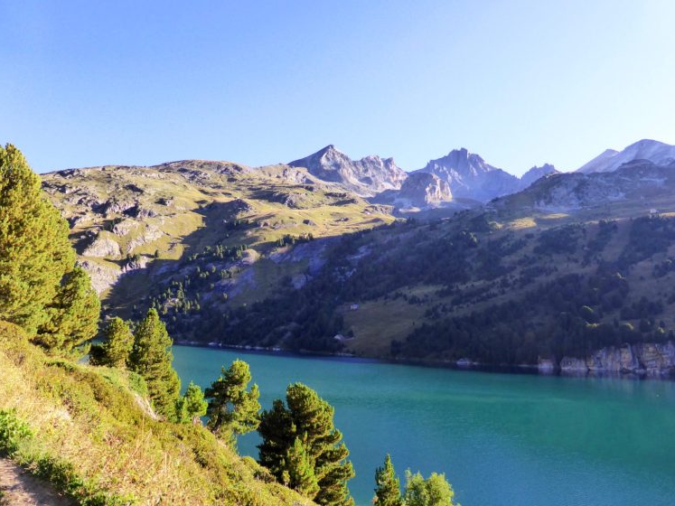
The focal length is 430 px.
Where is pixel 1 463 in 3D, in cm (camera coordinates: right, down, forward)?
(-795, 497, 1016)

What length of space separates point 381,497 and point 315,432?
21.6 feet

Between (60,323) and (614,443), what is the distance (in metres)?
77.8

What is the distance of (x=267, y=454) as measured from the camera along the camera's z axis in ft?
103

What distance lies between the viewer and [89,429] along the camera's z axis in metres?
13.7

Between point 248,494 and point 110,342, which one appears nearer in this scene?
point 248,494

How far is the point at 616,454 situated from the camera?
201 feet

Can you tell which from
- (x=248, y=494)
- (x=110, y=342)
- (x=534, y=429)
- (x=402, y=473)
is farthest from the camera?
(x=534, y=429)

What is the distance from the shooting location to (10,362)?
1747 centimetres

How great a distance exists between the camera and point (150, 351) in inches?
1759

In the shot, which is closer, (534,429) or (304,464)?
(304,464)

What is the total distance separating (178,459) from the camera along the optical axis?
14.2 meters

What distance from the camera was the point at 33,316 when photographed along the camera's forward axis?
3054cm

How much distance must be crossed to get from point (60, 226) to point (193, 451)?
27144 mm

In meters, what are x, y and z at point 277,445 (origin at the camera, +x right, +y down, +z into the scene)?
(-4.39, 14.17, 31.44)

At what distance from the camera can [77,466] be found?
1012 centimetres

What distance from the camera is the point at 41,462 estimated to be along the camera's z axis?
10131mm

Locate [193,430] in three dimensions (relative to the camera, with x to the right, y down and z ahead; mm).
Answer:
(-7876, 9743, 23439)

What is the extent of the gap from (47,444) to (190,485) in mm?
3841

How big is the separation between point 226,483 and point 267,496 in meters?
1.83

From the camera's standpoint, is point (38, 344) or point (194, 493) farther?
point (38, 344)

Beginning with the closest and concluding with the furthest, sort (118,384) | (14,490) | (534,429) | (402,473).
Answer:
(14,490) → (118,384) → (402,473) → (534,429)

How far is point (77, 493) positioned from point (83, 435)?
3.30 meters
